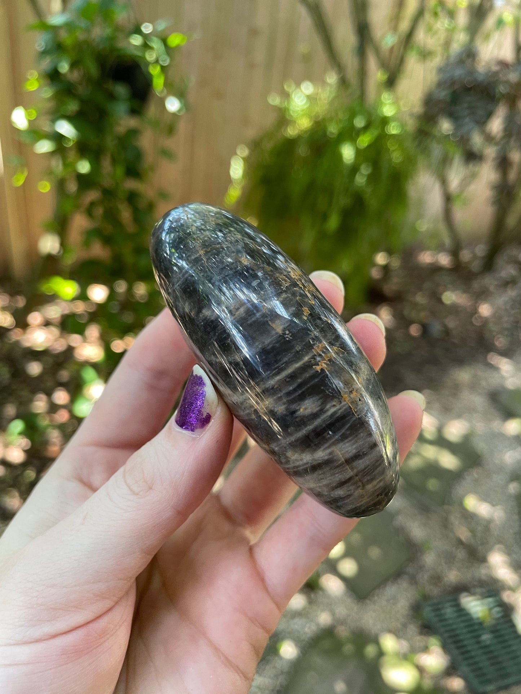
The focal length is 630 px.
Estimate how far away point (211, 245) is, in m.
0.127
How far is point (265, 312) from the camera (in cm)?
12.3
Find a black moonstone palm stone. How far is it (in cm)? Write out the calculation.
Location: (278, 358)
Opposite edges: (173, 211), (384, 505)
Span in the image = √((384 - 173)² + (505 - 211)²) = 362 px
Physical span ≈ 7.2 cm
Depth = focal length · physical span / span in the image = 630 · 7.2 / 362 = 12.5 cm
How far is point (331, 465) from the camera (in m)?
0.125
